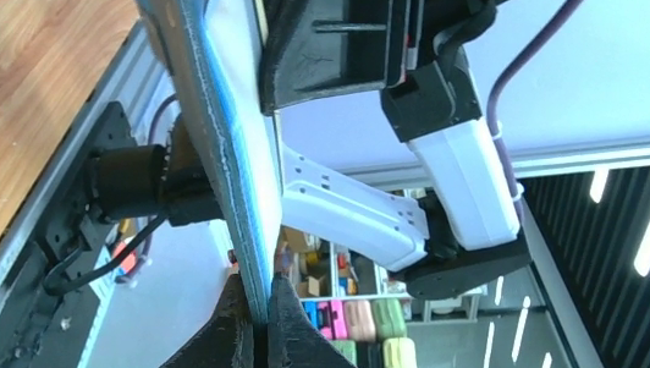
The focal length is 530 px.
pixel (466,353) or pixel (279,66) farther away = pixel (466,353)
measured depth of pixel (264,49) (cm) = 16
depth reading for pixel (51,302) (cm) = 36
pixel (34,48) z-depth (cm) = 39
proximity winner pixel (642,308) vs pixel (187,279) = pixel (187,279)
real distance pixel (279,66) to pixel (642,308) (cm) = 430
